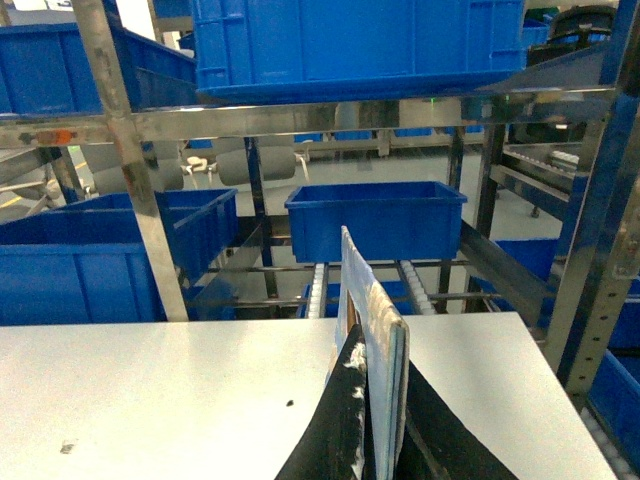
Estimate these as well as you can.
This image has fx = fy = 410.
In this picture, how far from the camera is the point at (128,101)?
540 millimetres.

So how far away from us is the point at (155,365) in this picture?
607 millimetres.

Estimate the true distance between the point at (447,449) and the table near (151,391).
599 millimetres.

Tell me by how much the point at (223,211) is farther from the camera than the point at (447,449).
1125 millimetres.

